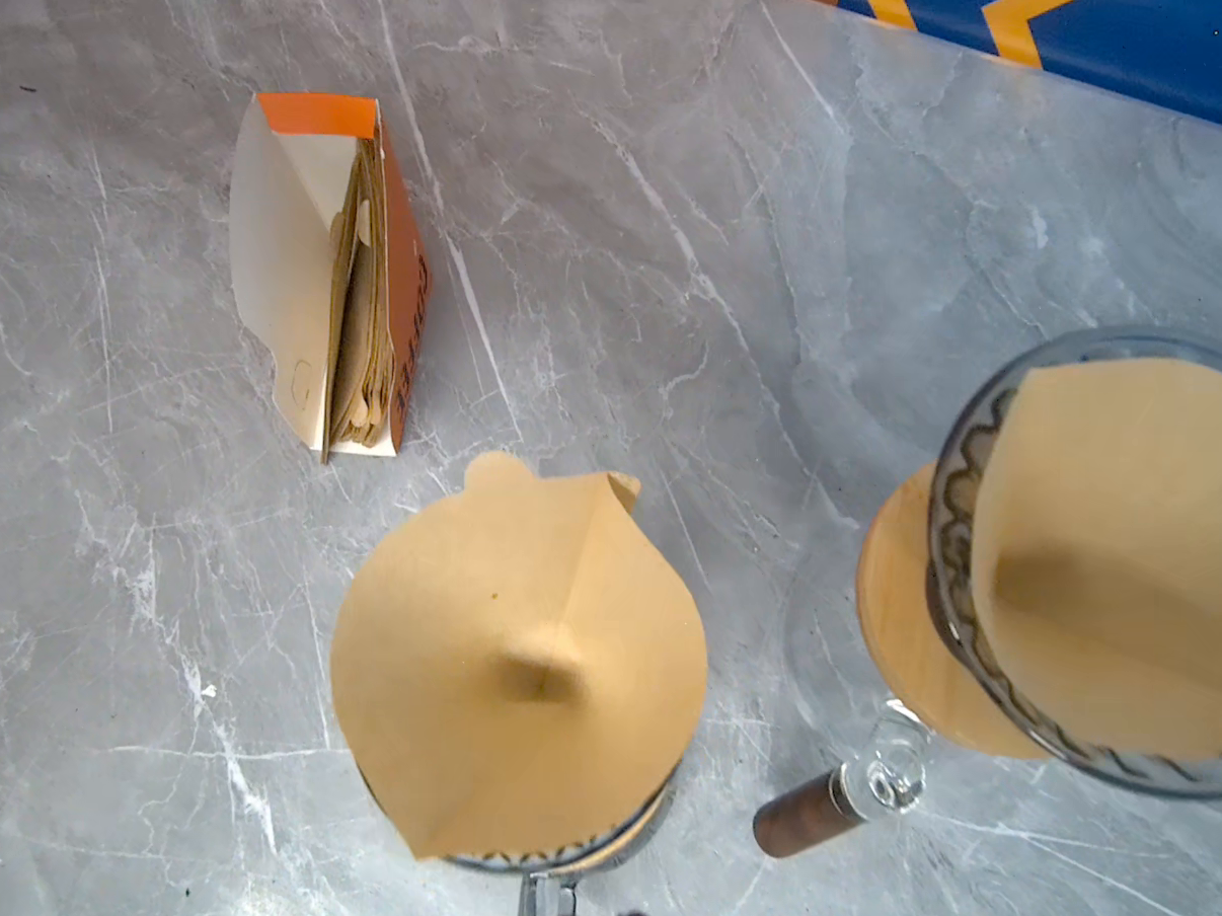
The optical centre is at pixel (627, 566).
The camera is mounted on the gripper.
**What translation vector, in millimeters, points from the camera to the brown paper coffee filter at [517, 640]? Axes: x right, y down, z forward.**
(-31, 25, 224)

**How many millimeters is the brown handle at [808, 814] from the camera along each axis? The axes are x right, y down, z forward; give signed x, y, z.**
(75, 91, 261)

